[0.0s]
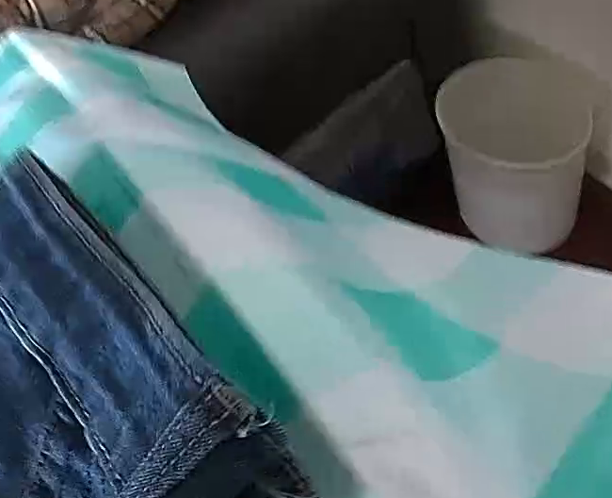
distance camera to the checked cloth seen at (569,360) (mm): 193
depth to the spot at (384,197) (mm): 906
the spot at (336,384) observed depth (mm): 160
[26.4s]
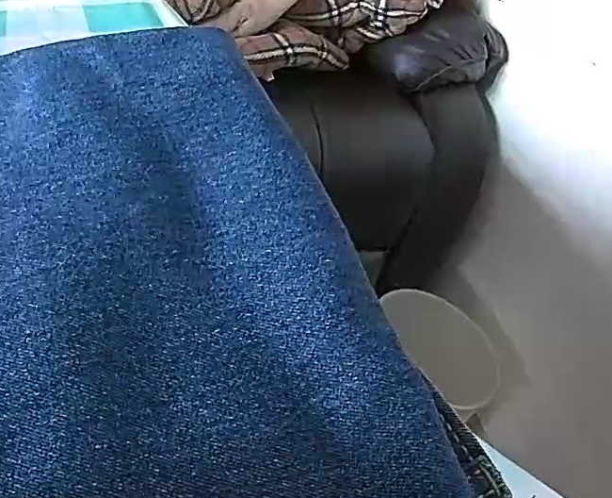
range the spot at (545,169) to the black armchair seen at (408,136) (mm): 232
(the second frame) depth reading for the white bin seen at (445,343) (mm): 926
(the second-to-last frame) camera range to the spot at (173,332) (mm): 149
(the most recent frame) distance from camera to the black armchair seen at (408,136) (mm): 800
